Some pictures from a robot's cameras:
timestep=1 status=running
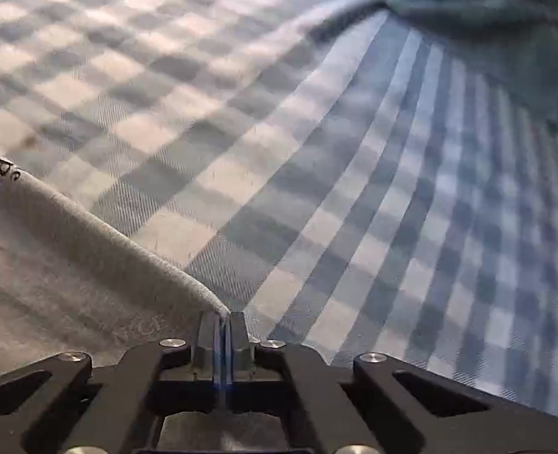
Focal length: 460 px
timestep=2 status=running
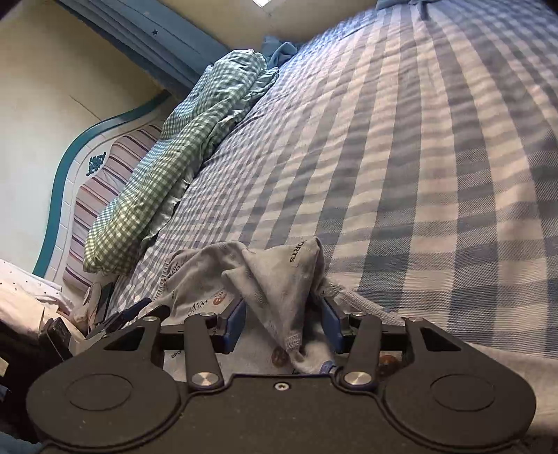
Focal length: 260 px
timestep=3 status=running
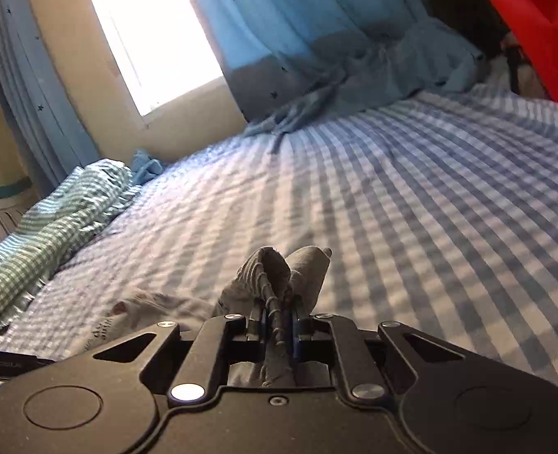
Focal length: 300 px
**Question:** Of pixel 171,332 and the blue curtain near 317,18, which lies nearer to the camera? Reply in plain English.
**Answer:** I'd say pixel 171,332.

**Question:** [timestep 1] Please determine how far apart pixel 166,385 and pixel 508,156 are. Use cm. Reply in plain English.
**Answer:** Roughly 38.9cm in a straight line.

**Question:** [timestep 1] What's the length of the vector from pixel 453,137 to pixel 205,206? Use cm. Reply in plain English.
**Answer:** approx 23.8cm

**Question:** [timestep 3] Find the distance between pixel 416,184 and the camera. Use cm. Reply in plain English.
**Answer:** It's roughly 37.4cm from the lens.

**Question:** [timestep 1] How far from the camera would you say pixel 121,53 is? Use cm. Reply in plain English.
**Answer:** Approximately 31.0cm.

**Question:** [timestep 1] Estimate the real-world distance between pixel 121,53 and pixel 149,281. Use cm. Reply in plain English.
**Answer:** About 21.4cm, straight-line.

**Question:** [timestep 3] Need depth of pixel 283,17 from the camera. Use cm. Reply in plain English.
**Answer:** 107.9cm, roughly.

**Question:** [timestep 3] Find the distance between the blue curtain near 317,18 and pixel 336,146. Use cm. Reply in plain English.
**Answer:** Estimated: 84.0cm.

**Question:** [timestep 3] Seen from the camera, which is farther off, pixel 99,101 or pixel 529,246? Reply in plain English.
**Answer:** Pixel 99,101 is farther.

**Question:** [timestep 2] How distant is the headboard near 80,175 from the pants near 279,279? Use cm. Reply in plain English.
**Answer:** Estimated: 145.6cm.

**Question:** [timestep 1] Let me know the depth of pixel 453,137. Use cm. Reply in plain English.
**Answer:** The camera is 37.2cm from pixel 453,137.

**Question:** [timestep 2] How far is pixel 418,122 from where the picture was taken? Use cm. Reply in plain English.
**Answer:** Roughly 21.4cm from the viewpoint.

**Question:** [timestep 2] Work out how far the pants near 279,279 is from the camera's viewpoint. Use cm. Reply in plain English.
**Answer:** Somewhere near 15.3cm.

